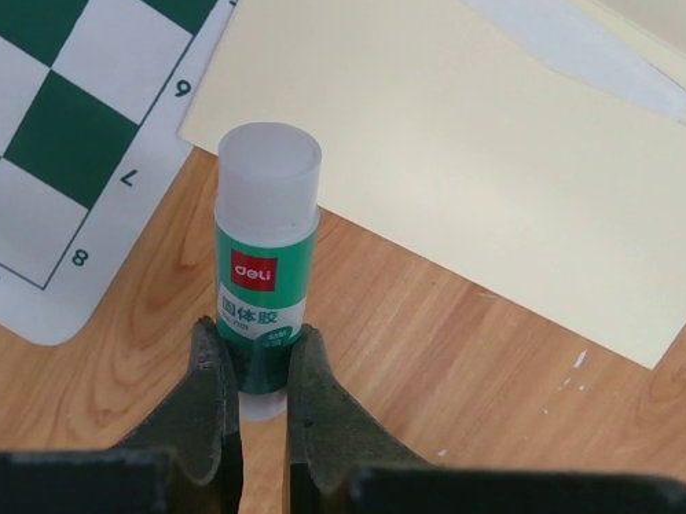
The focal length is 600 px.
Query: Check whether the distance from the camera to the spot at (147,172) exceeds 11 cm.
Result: Yes.
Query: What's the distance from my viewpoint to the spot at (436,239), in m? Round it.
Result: 0.24
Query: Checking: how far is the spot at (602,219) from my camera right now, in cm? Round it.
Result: 25
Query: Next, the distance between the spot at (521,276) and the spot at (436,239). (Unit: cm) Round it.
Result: 4
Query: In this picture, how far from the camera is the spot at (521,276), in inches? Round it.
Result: 10
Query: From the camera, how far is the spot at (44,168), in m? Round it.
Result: 0.21
